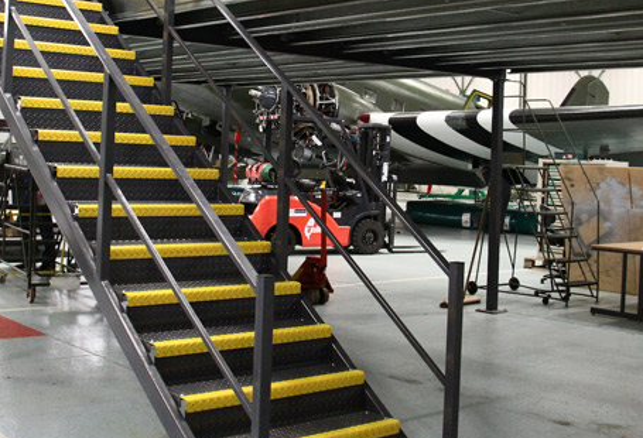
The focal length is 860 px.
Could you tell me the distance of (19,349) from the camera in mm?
7036

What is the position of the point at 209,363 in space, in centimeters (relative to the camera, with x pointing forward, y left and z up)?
(431, 55, -71)

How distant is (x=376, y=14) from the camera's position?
19.0 ft

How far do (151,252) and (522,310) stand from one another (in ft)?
22.3

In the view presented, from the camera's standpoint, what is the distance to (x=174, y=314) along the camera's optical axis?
4.50m

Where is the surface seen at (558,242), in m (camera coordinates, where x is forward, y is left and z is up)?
(10.82, -2.99, -0.29)

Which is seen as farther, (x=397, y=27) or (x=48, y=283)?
(x=48, y=283)

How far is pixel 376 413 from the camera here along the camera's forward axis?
14.7ft

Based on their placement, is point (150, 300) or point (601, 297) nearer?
point (150, 300)

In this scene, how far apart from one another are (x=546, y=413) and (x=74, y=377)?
10.8 feet

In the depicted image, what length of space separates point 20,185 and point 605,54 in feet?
22.6

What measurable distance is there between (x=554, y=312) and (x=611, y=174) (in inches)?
92.3

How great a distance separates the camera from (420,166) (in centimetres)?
1862

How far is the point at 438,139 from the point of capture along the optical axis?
16259mm

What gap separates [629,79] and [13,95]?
22.4 m

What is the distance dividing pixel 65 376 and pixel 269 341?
3408 millimetres

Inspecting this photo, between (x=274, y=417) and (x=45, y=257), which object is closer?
(x=274, y=417)

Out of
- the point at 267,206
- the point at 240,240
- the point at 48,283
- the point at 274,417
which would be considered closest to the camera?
the point at 274,417

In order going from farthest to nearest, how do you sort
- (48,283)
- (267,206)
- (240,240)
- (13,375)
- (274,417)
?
(267,206) → (48,283) → (13,375) → (240,240) → (274,417)

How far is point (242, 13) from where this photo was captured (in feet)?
20.3

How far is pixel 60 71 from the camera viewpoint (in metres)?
5.61

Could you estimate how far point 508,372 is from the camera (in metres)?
6.89

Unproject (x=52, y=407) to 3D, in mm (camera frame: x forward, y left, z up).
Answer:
(5500, 1688, -1180)
